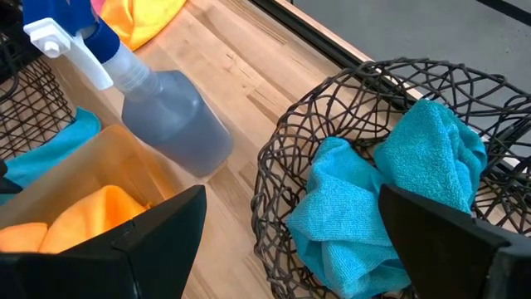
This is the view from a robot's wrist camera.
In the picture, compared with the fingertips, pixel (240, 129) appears higher.
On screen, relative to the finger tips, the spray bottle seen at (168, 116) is higher.
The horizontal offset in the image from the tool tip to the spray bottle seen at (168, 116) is 122 millimetres left.
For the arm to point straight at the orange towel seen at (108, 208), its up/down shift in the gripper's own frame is 144 millimetres down.
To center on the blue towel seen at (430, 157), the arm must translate right.
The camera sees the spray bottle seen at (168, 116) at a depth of 292 millimetres.
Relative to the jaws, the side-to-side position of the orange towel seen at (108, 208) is 231 millimetres left.
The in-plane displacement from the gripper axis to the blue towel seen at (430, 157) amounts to 145 millimetres right and 43 millimetres down.
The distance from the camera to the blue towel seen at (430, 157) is 263 millimetres.
